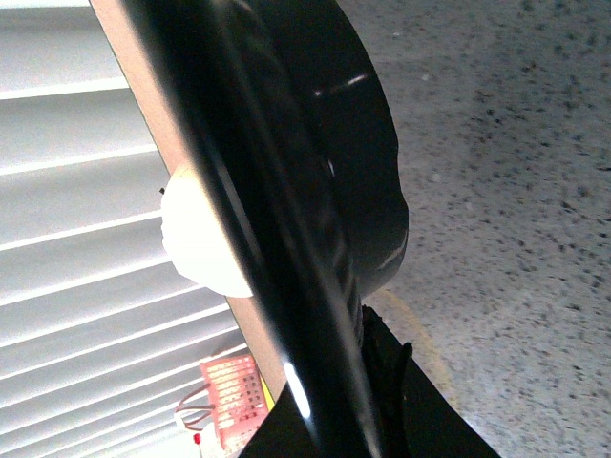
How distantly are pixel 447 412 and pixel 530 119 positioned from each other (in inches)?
3.69

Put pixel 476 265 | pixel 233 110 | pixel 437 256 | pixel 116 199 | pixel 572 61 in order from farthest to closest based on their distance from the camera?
1. pixel 116 199
2. pixel 437 256
3. pixel 476 265
4. pixel 572 61
5. pixel 233 110

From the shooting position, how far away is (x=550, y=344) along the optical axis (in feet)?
0.41

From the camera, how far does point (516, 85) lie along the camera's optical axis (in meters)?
0.12

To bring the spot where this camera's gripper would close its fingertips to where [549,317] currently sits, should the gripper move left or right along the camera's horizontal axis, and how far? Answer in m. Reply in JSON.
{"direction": "right", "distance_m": 0.072}

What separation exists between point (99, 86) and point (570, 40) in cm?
57.9

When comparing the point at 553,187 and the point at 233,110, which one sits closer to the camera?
the point at 233,110

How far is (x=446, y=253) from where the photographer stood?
0.17 meters

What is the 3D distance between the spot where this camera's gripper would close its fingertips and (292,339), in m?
0.05

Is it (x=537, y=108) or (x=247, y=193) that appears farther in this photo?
(x=537, y=108)

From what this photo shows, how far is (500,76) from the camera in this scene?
12.1cm

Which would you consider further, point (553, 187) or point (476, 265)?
point (476, 265)

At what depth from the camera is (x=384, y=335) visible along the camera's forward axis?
0.08 metres

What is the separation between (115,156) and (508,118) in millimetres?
635

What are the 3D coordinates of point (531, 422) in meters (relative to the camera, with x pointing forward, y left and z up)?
(0.142, -0.085, -0.071)

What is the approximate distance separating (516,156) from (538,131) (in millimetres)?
11

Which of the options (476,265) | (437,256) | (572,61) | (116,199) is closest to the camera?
(572,61)

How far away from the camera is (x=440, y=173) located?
160 millimetres

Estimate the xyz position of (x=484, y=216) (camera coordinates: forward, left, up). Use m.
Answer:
(0.142, -0.067, 0.007)

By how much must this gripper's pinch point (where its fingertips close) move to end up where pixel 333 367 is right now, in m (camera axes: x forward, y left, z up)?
(-0.043, 0.004, 0.002)

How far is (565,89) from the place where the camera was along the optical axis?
0.10m

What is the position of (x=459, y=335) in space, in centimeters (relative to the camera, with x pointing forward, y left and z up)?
(17.2, -7.0, -4.6)

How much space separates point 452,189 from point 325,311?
0.12 m

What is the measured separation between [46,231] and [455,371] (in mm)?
723

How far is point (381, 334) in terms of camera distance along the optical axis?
3.28 inches

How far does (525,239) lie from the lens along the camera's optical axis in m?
0.13

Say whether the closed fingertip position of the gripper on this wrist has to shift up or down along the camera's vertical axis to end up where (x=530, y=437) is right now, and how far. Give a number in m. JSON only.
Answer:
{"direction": "down", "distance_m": 0.056}
